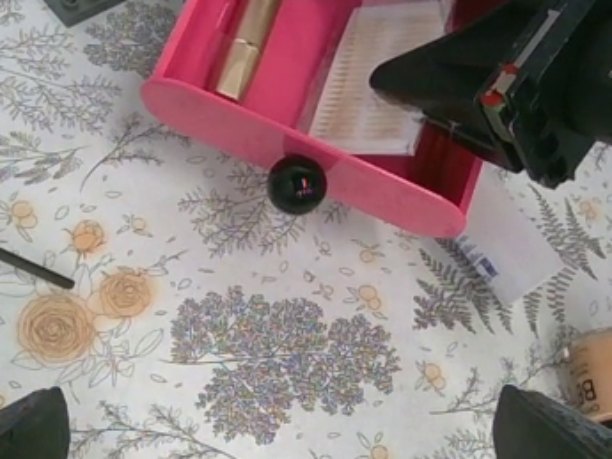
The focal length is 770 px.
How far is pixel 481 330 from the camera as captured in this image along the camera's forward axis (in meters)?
0.466

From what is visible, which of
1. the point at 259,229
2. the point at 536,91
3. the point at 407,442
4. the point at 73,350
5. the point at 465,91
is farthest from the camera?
the point at 259,229

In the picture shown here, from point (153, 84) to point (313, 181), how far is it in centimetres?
9.1

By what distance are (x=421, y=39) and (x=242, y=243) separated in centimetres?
15.0

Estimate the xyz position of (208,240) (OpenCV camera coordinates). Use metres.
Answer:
(-0.057, 0.007, 0.445)

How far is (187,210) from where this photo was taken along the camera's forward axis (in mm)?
450

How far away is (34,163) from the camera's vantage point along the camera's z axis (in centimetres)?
43.6

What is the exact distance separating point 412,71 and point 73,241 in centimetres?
20.2

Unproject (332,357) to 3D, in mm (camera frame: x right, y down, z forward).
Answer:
(15, 73, 432)

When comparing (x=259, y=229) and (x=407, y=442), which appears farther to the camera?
(x=259, y=229)

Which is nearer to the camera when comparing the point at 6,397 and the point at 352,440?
the point at 6,397

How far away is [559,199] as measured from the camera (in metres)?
0.531

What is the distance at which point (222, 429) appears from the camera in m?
0.396

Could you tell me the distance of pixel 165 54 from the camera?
0.384 meters

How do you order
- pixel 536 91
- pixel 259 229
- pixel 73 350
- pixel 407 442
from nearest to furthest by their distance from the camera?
pixel 536 91, pixel 73 350, pixel 407 442, pixel 259 229

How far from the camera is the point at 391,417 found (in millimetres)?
425

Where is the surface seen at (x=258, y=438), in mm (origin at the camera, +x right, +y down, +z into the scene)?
(-26, 112, 399)

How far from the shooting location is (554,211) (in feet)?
1.721

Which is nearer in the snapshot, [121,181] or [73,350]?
[73,350]

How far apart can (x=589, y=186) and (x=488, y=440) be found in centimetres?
20.8

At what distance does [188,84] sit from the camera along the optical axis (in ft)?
1.326

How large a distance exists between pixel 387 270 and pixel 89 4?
0.814 feet

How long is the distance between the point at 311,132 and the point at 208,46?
0.073 metres
